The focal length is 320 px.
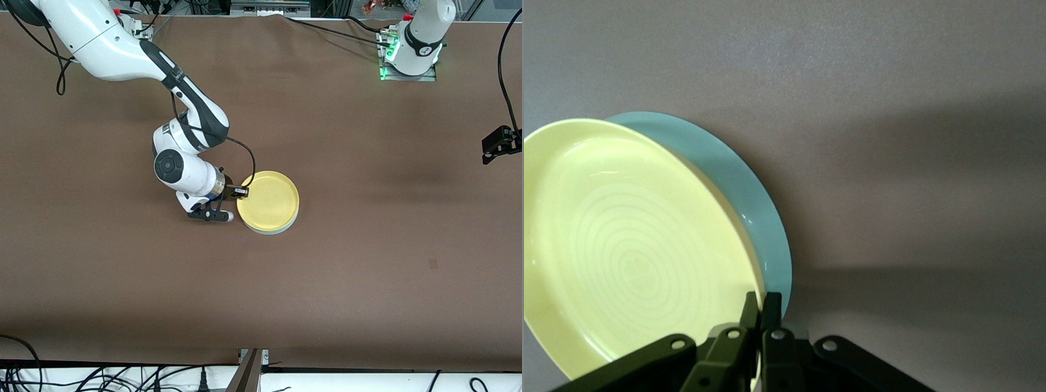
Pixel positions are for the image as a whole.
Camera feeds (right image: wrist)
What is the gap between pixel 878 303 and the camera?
0.174 metres

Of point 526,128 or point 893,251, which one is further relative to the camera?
point 526,128

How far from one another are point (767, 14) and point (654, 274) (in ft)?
0.507

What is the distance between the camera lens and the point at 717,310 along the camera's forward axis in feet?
0.577

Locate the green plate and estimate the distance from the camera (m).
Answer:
[760, 212], 0.179 m

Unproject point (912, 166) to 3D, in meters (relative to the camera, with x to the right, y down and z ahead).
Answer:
(0.059, -0.015, 0.148)

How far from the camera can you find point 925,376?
17.7 centimetres

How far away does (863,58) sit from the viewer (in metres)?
0.142

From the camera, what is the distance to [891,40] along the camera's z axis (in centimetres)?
13.6

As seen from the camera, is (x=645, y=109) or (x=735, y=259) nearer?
(x=735, y=259)

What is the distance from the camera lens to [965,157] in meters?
0.139

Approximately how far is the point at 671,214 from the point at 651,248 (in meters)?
0.029

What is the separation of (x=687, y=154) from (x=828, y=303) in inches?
4.74

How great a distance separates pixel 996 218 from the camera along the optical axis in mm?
142

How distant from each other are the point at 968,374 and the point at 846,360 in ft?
0.367

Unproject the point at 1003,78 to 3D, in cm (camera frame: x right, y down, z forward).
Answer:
(8.7, -4.8, 12.6)

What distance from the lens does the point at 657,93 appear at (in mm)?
183

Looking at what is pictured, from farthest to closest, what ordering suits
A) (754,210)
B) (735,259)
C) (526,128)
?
(526,128) → (754,210) → (735,259)
